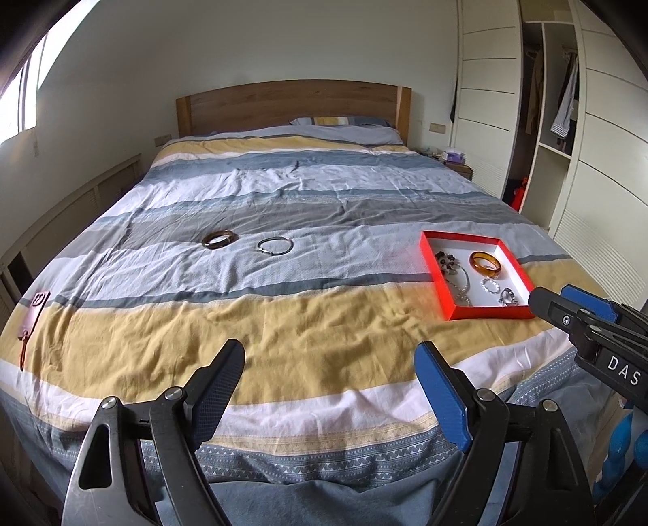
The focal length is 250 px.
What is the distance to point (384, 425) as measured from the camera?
0.221 meters

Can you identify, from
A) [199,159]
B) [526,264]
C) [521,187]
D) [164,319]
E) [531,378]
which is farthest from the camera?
[521,187]

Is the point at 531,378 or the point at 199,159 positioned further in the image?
the point at 199,159

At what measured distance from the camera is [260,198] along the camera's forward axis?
2.238ft

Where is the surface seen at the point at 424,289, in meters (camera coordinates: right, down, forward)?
(0.159, 0.023, 0.397)

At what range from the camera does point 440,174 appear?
1.018 meters

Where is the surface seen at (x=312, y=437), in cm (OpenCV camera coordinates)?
(-1.7, 15.2, 19.9)

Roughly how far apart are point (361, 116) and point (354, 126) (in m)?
0.204

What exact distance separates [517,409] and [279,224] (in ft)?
1.810

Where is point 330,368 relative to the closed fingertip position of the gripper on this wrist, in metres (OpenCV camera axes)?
(0.001, 0.071, 0.142)

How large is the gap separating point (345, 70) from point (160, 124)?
1550 mm

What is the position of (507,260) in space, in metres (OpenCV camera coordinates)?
(0.386, -0.033, 0.443)

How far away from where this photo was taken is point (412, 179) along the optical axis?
0.911 m

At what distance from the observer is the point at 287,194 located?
0.712 meters

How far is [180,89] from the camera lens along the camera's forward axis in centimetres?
127.9

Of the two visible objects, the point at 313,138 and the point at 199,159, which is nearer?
the point at 199,159

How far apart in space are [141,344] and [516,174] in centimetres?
213.9

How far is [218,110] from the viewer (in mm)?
1454

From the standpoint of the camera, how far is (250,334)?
1.019 feet

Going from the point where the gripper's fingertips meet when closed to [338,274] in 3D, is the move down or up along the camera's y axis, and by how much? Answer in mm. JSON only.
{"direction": "up", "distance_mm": 36}

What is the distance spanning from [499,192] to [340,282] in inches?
67.90

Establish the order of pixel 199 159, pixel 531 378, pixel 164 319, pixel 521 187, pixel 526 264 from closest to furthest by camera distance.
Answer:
pixel 531 378
pixel 164 319
pixel 526 264
pixel 199 159
pixel 521 187

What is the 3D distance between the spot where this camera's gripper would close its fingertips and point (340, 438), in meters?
0.144

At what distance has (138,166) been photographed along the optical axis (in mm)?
1549

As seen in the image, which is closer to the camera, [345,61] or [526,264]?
[526,264]

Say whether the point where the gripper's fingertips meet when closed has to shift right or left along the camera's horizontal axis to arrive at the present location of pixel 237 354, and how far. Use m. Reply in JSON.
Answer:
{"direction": "left", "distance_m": 0.040}

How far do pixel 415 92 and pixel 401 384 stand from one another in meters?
2.228
